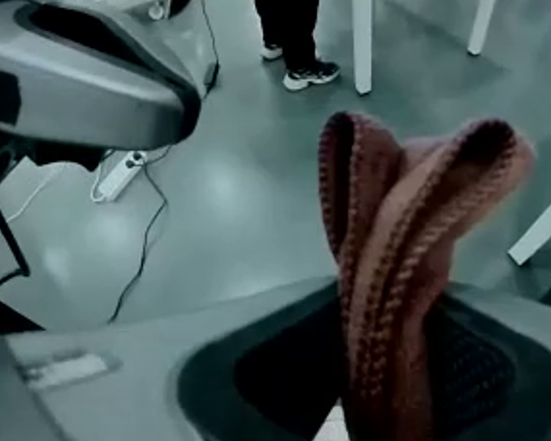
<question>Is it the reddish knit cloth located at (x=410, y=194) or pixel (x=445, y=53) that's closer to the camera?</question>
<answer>reddish knit cloth located at (x=410, y=194)</answer>
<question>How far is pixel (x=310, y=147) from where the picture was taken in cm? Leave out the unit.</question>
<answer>104.6</answer>
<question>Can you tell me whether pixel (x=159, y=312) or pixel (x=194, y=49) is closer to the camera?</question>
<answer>pixel (x=159, y=312)</answer>
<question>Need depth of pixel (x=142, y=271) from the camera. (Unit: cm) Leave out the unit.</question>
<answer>99.6</answer>
